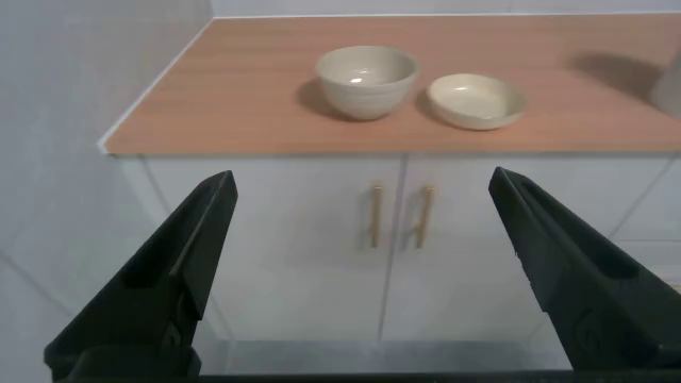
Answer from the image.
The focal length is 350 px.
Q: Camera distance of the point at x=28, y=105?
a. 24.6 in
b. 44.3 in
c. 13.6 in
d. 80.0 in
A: c. 13.6 in
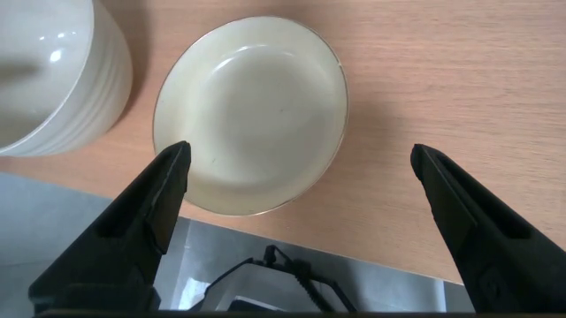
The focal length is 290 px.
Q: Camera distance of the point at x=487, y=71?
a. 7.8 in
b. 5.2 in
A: a. 7.8 in
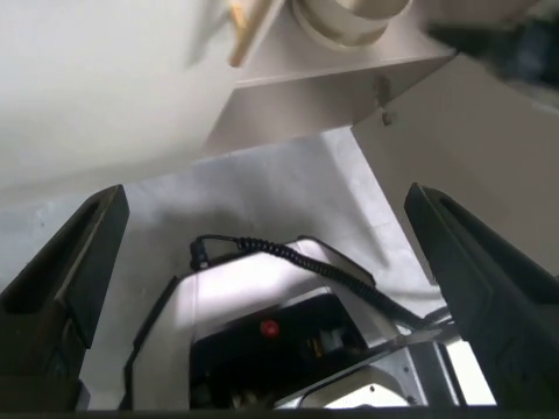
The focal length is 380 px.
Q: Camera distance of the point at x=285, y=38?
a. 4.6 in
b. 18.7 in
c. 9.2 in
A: b. 18.7 in
